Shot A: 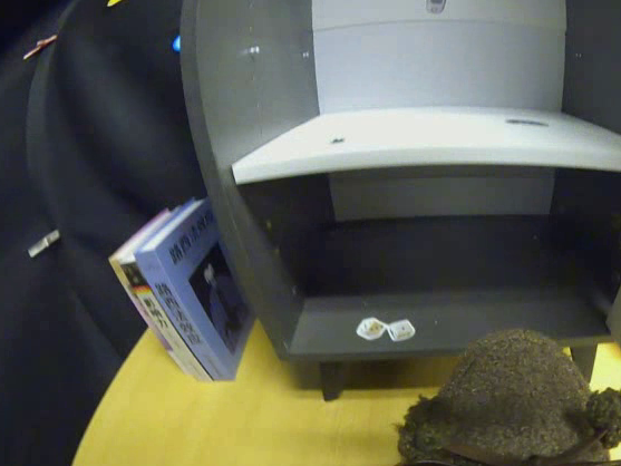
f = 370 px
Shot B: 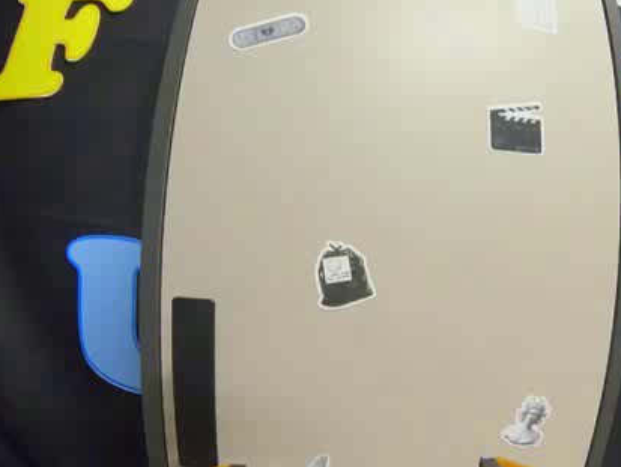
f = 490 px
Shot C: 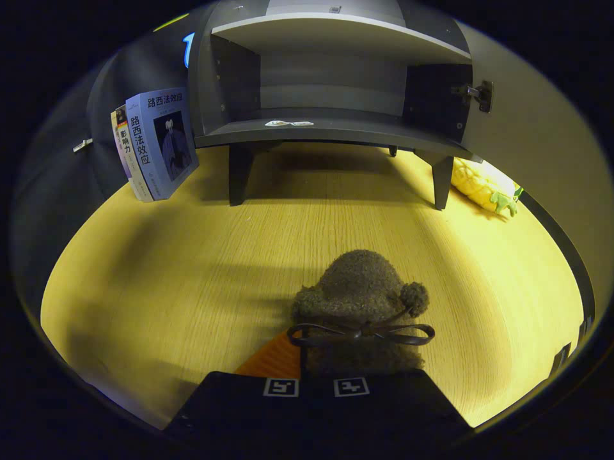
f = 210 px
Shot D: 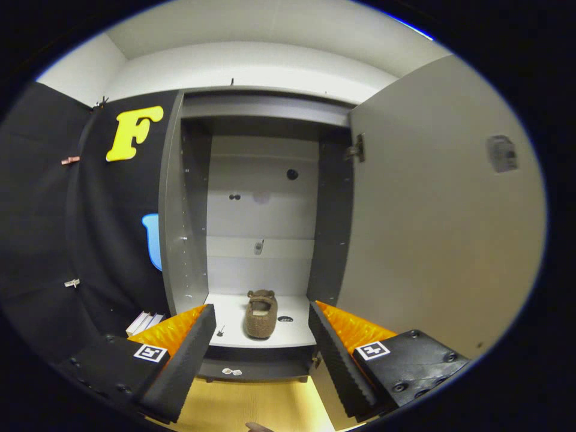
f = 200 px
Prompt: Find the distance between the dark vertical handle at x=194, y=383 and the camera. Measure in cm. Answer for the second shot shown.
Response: 37.2

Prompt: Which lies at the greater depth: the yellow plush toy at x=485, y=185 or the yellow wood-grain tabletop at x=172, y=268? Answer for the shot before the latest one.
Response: yellow plush toy

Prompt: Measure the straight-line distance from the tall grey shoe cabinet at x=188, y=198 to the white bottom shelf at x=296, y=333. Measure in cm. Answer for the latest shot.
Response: 44.4

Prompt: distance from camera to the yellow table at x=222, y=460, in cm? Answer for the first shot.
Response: 35.1

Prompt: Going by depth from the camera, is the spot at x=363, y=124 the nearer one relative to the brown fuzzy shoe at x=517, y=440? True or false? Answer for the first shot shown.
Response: False.

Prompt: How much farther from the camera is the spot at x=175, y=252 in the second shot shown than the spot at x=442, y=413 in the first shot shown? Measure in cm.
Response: 27.2

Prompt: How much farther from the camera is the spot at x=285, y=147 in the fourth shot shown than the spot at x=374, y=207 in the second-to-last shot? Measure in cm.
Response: 31.5

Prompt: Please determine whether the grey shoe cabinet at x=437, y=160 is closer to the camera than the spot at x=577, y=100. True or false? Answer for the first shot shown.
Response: True.

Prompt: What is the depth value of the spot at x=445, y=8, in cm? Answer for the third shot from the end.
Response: 37.4

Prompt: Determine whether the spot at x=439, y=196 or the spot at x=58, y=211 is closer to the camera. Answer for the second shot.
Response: spot at x=439, y=196

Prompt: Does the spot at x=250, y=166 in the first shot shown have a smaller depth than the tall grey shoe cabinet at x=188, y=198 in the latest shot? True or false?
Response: True.

